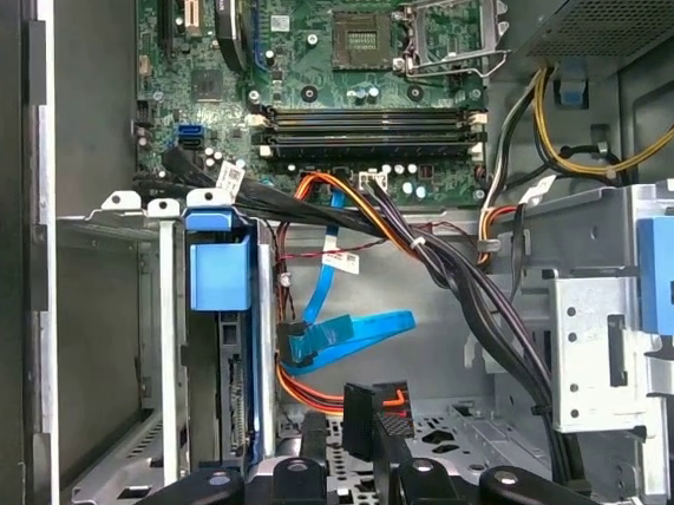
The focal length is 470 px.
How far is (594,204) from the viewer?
0.214 m

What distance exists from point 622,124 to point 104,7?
0.360 metres

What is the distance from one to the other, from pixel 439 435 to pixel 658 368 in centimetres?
14.4

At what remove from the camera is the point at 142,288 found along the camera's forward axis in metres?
0.328

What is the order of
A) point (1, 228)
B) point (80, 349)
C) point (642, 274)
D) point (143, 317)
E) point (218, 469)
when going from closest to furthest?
point (218, 469) < point (1, 228) < point (642, 274) < point (80, 349) < point (143, 317)

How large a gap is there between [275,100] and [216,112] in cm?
4.2

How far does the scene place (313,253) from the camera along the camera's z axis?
0.336 meters

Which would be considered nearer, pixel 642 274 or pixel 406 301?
pixel 642 274

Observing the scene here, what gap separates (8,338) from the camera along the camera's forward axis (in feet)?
0.523

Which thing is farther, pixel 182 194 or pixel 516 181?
pixel 516 181

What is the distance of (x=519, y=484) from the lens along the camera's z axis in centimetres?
10.7

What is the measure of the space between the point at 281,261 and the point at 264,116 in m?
0.105

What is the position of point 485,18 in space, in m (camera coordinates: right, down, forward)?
(0.101, -0.159, 0.319)

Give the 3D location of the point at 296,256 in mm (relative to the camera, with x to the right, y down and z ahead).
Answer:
(-28, 3, 331)

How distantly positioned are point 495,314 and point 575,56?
18.5cm

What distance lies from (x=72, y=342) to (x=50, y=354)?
0.056m

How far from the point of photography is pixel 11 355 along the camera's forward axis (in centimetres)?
15.9

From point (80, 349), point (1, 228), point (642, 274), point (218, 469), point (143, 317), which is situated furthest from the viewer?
point (143, 317)

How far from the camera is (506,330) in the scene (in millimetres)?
246

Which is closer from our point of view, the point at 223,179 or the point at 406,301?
the point at 223,179

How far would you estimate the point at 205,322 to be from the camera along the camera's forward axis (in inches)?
7.30

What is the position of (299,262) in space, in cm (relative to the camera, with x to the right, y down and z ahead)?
(-2.7, 0.7, 33.8)

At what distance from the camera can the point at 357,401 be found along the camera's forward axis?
17.1cm
